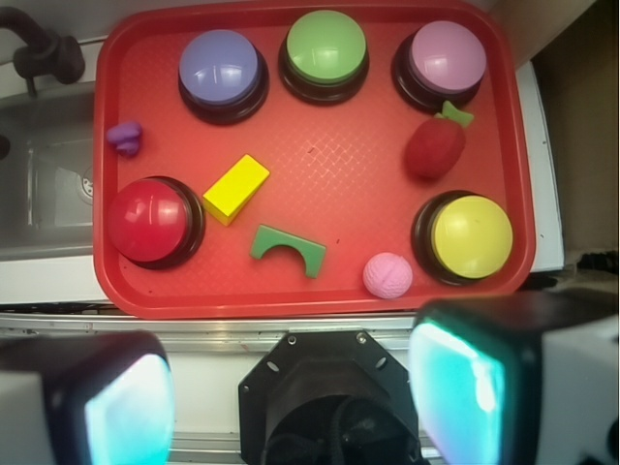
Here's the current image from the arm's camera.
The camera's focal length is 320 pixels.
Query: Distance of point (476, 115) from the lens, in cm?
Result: 30.5 centimeters
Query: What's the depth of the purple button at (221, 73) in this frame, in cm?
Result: 27.2 centimeters
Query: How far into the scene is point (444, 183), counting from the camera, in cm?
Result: 29.9 centimeters
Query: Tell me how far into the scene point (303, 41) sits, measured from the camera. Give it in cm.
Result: 27.6 centimeters
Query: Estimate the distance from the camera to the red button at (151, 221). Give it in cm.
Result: 26.9 centimeters
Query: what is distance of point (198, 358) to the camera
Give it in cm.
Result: 29.2 centimeters
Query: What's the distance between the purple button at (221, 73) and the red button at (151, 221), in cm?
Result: 14.1 centimeters
